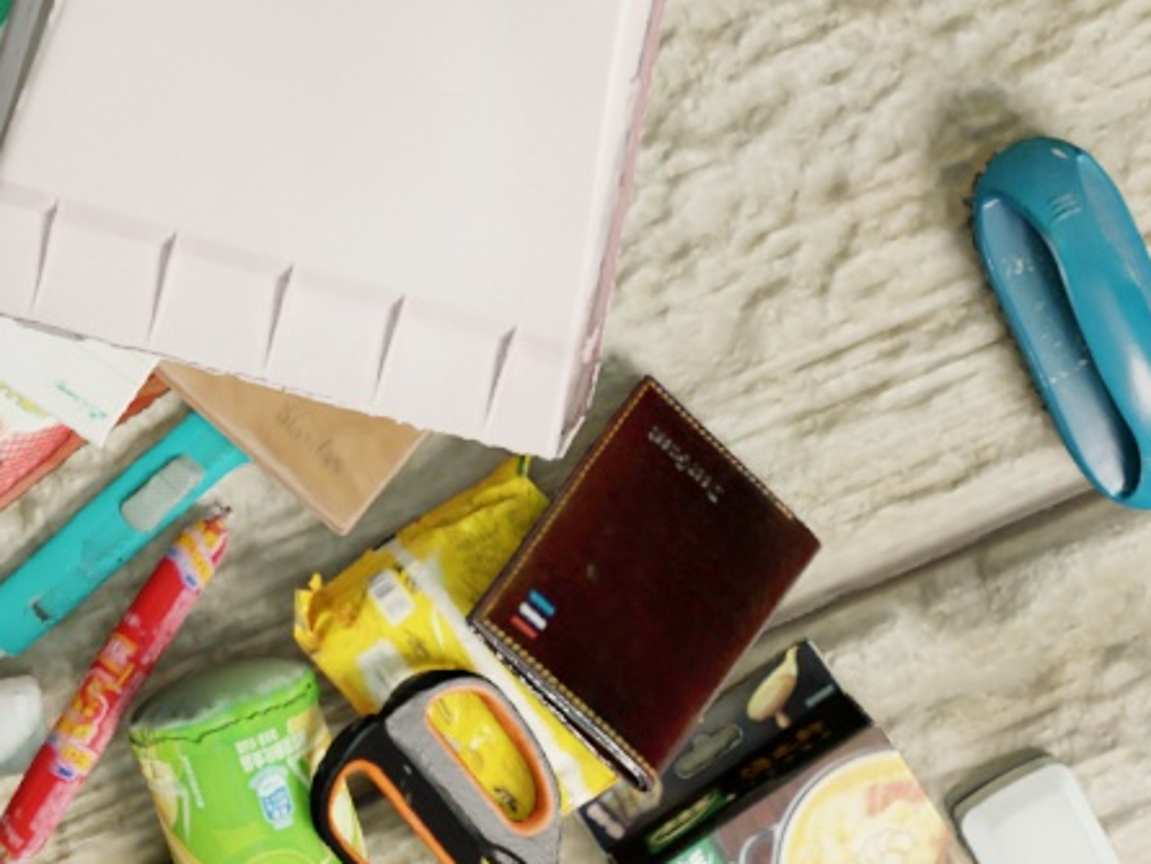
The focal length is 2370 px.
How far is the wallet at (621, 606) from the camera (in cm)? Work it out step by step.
Edge pixels: (736, 456), (551, 709)
Actual size ≈ 11.2 cm
Size in pixels = sqrt((736 - 551)^2 + (709 - 456)^2) = 313 px
Distance from the camera = focal length * actual size / size in pixels = 2370 * 11.2 / 313 = 84.8 cm
